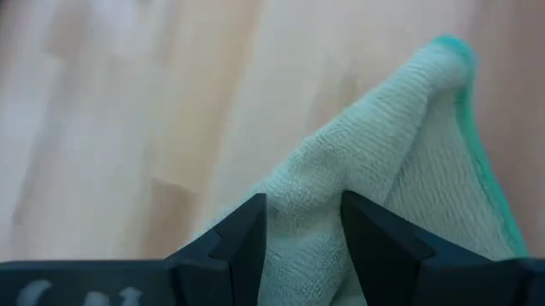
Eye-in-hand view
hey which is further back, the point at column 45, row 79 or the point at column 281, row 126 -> the point at column 45, row 79
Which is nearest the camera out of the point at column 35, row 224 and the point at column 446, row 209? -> the point at column 446, row 209
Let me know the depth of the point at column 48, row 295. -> approx. 37 millimetres
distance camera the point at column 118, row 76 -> approx. 168 millimetres
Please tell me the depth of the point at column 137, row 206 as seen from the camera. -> approx. 149 millimetres
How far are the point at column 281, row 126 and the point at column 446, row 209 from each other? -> approx. 73 millimetres
